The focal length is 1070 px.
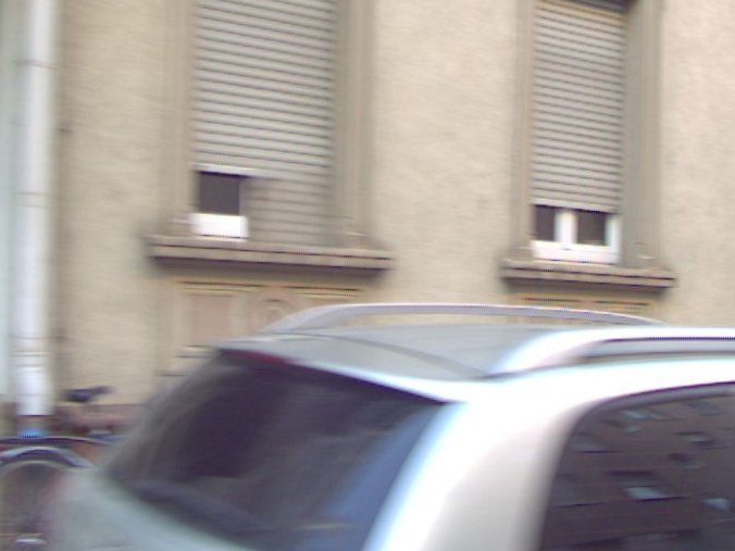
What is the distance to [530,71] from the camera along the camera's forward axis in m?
7.50

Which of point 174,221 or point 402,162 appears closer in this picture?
point 174,221

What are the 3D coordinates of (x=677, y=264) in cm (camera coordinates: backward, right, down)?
(-811, 228, -7)

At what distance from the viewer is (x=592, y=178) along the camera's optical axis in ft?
25.8

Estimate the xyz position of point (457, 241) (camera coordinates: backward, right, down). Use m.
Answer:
(-6.95, 0.56, -0.20)

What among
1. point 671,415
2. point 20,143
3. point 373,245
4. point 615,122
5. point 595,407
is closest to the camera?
point 595,407

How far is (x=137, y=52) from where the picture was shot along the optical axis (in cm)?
574

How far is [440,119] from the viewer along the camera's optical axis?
689 centimetres

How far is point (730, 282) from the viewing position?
27.7 ft

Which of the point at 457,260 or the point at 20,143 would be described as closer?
the point at 20,143

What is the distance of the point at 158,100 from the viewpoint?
19.0 feet

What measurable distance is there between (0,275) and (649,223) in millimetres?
4680

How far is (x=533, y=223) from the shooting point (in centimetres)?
850

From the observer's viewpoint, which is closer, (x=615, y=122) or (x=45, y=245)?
(x=45, y=245)

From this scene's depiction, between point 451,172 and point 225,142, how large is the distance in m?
1.54

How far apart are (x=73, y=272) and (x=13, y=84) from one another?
97cm

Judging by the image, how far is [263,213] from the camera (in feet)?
21.6

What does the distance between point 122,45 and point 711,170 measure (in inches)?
185

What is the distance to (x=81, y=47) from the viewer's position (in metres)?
5.58

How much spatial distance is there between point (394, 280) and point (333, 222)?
52 cm

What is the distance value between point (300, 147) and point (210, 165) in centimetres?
64

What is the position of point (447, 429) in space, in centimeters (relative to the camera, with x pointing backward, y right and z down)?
(-211, 15, 29)

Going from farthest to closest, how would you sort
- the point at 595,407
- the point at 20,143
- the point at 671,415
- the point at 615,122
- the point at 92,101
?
the point at 615,122, the point at 92,101, the point at 20,143, the point at 671,415, the point at 595,407
